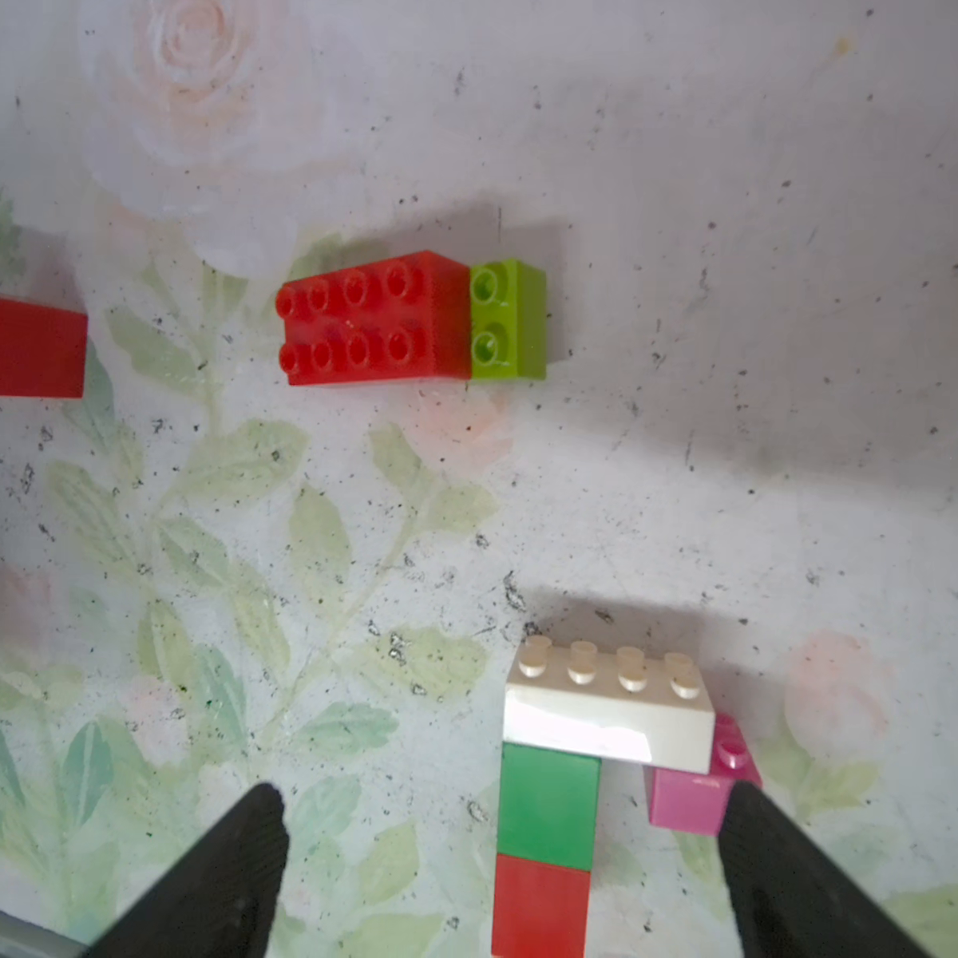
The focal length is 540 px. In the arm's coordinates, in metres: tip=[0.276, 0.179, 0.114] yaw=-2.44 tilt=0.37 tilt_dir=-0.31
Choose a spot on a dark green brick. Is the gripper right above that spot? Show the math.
Dark green brick: pixel (548, 805)
Going straight down, the gripper lands at: (562, 603)
Offset right in the picture ≈ 0.000 m
Offset up in the picture ≈ -0.053 m
Picture right, in the arm's axes = (cos(yaw), sin(yaw)) = (cos(-2.44), sin(-2.44)) = (-0.764, -0.645)
Picture up, in the arm's axes = (-sin(yaw), cos(yaw)) = (0.645, -0.764)
Move = offset right × picture right + offset up × picture up = 0.000 × (-0.764, -0.645) + (-0.053) × (0.645, -0.764) = (-0.034, 0.040) m
Target = tip + move = (0.276, 0.179) + (-0.034, 0.040) = (0.242, 0.219) m
Distance to move = √((-0.034)² + 0.040²) = 0.052 m
Lined up (within 0.02 m)? 0.052 ≥ 0.02, so no
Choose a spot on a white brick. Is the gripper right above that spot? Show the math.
White brick: pixel (607, 713)
Going straight down, the gripper lands at: (562, 603)
Offset right in the picture ≈ 0.018 m
Offset up in the picture ≈ -0.020 m
Picture right, in the arm's axes = (cos(yaw), sin(yaw)) = (cos(-2.44), sin(-2.44)) = (-0.764, -0.645)
Picture up, in the arm's axes = (-sin(yaw), cos(yaw)) = (0.645, -0.764)
Move = offset right × picture right + offset up × picture up = 0.018 × (-0.764, -0.645) + (-0.020) × (0.645, -0.764) = (-0.027, 0.004) m
Target = tip + move = (0.276, 0.179) + (-0.027, 0.004) = (0.249, 0.183) m
Distance to move = √((-0.027)² + 0.004²) = 0.027 m
Lined up (within 0.02 m)? 0.027 ≥ 0.02, so no
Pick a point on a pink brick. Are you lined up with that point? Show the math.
Pink brick: pixel (686, 797)
Going straight down, the gripper lands at: (562, 603)
Offset right in the picture ≈ 0.041 m
Offset up in the picture ≈ -0.044 m
Picture right, in the arm's axes = (cos(yaw), sin(yaw)) = (cos(-2.44), sin(-2.44)) = (-0.764, -0.645)
Picture up, in the arm's axes = (-sin(yaw), cos(yaw)) = (0.645, -0.764)
Move = offset right × picture right + offset up × picture up = 0.041 × (-0.764, -0.645) + (-0.044) × (0.645, -0.764) = (-0.060, 0.007) m
Target = tip + move = (0.276, 0.179) + (-0.060, 0.007) = (0.216, 0.186) m
Distance to move = √((-0.060)² + 0.007²) = 0.060 m
Lined up (within 0.02 m)? 0.060 ≥ 0.02, so no
